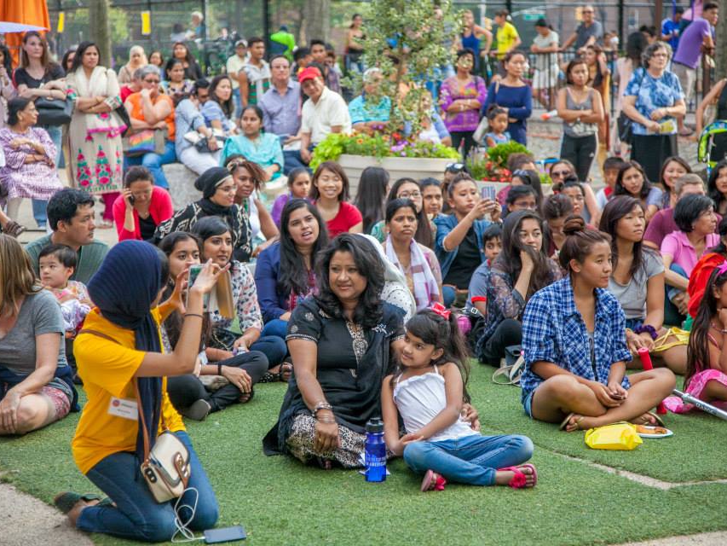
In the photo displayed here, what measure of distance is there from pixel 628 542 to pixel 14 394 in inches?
133

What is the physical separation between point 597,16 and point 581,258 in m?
16.4

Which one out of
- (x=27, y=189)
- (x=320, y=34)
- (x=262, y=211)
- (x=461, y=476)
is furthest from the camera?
(x=320, y=34)

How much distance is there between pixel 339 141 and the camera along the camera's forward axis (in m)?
11.4

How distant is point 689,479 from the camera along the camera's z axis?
5.12m

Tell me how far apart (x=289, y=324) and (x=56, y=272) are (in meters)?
2.06

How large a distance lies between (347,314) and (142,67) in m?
8.97

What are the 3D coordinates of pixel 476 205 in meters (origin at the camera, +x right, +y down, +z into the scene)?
(0.87, -0.52, 8.19)

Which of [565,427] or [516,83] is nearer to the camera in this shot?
[565,427]

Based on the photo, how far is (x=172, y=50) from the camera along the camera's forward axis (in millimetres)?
19651

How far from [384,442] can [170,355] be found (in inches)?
54.7

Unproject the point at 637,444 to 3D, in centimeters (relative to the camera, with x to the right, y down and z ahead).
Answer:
(146, 91, 566)

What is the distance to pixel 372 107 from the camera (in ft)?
40.3

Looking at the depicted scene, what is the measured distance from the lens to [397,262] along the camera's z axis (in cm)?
735

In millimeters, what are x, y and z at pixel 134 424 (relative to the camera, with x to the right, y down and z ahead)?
(-952, 628, 4457)

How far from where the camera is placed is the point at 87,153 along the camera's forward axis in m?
12.0

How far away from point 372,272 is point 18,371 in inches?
86.3

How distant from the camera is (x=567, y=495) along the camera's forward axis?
4861mm

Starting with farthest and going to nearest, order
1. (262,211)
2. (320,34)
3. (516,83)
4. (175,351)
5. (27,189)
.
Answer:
(320,34) > (516,83) > (27,189) > (262,211) > (175,351)

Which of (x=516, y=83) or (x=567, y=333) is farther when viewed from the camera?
(x=516, y=83)

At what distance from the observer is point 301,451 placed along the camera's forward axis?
533 cm

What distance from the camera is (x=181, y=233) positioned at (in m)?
6.34

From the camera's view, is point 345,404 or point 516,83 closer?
point 345,404
